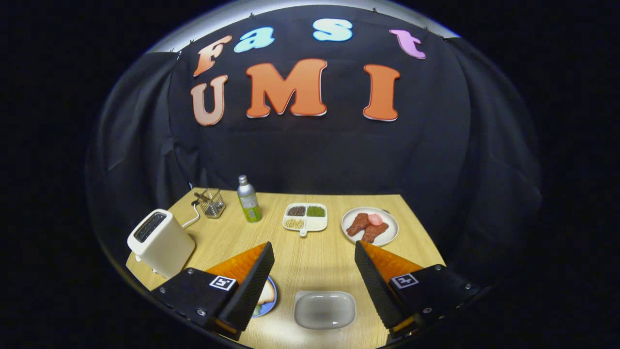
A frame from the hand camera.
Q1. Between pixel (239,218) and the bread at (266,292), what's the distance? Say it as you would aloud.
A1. thirty-five centimetres

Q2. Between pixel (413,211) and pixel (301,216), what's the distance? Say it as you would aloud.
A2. sixty-seven centimetres

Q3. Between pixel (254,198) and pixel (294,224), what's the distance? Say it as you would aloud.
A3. seventeen centimetres

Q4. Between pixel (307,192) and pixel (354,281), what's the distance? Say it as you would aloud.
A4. fifty-five centimetres

